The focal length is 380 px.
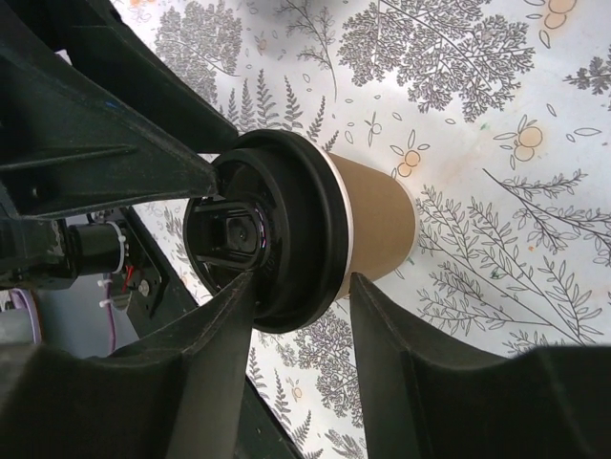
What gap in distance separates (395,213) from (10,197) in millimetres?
169

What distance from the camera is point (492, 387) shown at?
39mm

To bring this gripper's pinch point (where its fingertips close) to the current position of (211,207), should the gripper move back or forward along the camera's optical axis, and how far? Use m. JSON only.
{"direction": "forward", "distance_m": 0.019}

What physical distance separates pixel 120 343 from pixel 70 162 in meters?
0.431

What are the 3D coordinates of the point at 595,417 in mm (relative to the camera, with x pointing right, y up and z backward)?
(23, -15, -30)

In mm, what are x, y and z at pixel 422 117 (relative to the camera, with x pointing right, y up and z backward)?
(67, 66, -213)

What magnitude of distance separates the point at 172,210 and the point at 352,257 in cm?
30.0

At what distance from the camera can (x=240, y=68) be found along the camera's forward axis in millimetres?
317

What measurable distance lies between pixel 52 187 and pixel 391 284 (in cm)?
18.5

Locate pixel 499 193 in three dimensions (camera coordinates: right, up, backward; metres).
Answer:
(0.098, 0.020, -0.189)

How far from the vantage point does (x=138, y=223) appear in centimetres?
45.7

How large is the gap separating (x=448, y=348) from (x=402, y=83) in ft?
0.608

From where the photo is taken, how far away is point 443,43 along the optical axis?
0.204 m

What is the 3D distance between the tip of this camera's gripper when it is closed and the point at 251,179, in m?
0.047

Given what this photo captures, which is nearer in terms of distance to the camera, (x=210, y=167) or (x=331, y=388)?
(x=210, y=167)

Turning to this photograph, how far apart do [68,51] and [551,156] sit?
0.232 metres

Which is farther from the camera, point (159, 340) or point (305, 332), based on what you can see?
point (305, 332)

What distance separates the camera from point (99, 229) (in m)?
0.443

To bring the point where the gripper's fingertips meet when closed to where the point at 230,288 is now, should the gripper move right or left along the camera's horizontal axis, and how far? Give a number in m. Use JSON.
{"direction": "left", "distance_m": 0.023}

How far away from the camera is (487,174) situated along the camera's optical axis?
0.631 feet

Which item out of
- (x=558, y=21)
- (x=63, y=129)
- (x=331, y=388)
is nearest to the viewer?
(x=63, y=129)

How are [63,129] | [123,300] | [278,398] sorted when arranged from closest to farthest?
[63,129] → [278,398] → [123,300]

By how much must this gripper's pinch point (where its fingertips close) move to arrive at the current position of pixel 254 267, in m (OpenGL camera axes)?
(-0.019, 0.006, -0.001)

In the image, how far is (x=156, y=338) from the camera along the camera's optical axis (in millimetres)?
84

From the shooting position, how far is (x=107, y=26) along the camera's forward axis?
0.167m

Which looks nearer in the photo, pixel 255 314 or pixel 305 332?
pixel 255 314

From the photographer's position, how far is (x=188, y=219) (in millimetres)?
177
